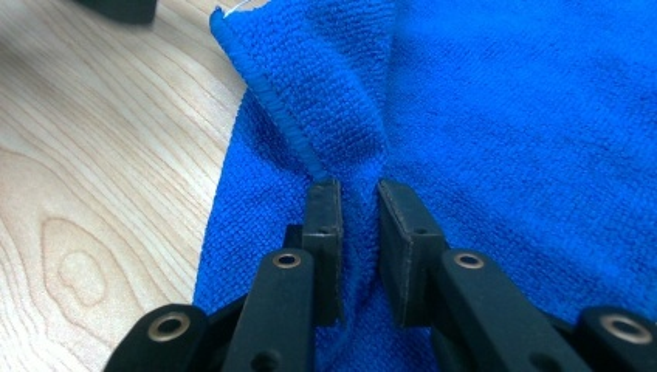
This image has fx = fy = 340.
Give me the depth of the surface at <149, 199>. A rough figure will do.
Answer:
approx. 131 mm
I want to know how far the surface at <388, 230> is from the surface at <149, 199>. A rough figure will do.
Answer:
approx. 98 mm
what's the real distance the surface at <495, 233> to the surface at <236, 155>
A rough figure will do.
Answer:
approx. 81 mm
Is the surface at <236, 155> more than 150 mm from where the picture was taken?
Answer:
no
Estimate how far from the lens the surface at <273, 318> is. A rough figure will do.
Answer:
approx. 53 mm
